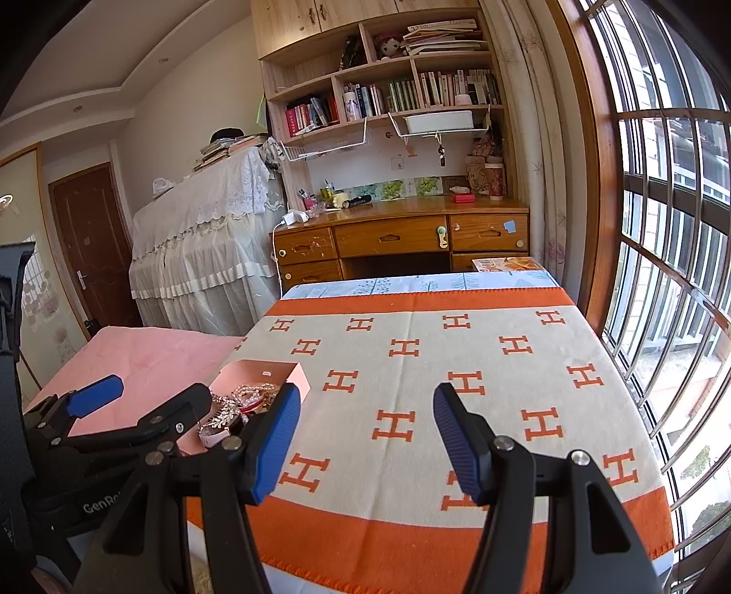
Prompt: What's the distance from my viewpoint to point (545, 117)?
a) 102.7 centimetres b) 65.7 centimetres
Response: b)

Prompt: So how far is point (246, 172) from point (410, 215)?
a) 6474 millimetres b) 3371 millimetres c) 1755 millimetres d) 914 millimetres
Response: d)

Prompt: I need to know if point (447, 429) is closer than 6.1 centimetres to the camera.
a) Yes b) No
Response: b)

